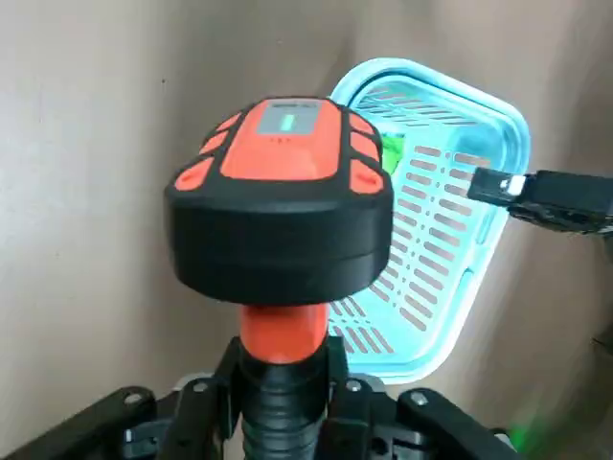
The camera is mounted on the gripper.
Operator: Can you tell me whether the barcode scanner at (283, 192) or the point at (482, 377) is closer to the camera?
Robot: barcode scanner at (283, 192)
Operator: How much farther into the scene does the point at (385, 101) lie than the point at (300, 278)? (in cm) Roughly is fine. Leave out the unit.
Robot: 29
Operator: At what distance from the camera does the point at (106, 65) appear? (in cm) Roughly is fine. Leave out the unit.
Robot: 38
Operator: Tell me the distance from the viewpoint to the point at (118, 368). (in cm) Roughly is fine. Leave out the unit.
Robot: 49
